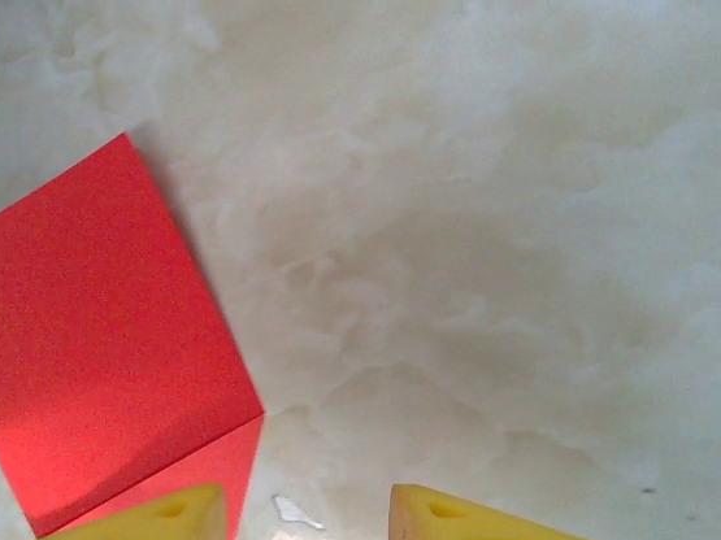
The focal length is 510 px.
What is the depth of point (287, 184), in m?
0.145
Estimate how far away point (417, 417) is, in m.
0.128
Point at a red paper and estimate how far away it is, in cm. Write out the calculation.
Pixel: (73, 312)
Edges: (14, 205), (155, 473)
Apparent size = sqrt((155 - 14)^2 + (473 - 205)^2) = 303 px
Real size: about 10.3 cm
Depth = focal length * real size / apparent size = 510 * 10.3 / 303 = 17.3 cm
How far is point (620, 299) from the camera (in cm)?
10.6
